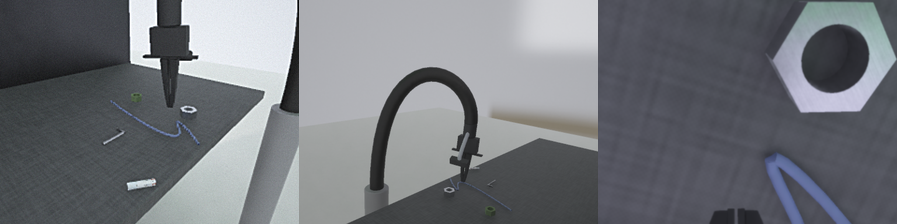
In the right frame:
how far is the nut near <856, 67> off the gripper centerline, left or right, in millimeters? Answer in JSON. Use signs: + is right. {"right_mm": 46}
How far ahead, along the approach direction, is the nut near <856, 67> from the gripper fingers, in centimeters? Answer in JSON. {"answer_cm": 3.3}
